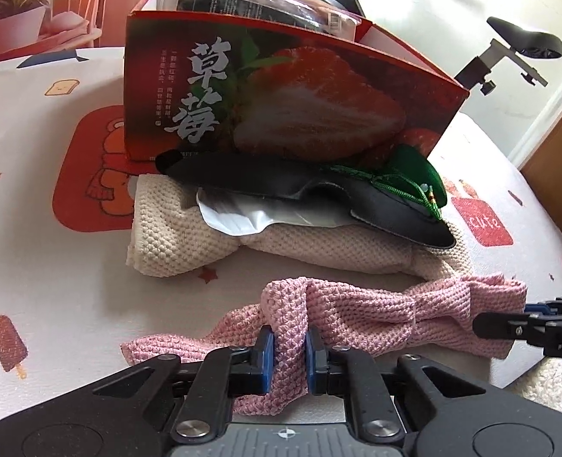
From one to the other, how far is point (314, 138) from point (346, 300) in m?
0.164

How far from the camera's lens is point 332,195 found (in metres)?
0.204

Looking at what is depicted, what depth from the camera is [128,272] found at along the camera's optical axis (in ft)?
0.615

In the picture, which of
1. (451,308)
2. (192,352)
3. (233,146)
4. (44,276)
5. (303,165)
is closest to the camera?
(192,352)

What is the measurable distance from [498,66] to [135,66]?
4.050 feet

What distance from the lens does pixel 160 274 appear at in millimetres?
177

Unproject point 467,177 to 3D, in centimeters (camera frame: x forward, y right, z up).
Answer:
(42.1, 28.0, 8.2)

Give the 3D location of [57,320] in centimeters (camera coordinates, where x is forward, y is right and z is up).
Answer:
(15.2, -13.5, -5.1)

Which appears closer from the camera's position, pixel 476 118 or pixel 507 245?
pixel 507 245

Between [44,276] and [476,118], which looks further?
[476,118]

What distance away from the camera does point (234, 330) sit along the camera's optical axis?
0.153 m

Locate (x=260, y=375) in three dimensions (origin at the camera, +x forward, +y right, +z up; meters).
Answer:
(0.091, -0.006, -0.045)

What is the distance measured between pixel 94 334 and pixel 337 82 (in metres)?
0.246

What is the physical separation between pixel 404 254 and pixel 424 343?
0.067 meters

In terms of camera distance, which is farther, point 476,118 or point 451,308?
point 476,118

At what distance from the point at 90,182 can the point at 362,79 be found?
233 millimetres

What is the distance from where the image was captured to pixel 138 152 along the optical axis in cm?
24.3

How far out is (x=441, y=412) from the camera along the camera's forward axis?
0.056 meters

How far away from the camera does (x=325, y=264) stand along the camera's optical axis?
0.721ft

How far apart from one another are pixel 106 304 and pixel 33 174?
15.0cm

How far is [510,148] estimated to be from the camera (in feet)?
3.222

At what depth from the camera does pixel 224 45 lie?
0.193 meters

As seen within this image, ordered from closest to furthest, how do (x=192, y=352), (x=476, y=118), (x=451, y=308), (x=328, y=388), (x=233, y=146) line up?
(x=328, y=388) → (x=192, y=352) → (x=451, y=308) → (x=233, y=146) → (x=476, y=118)
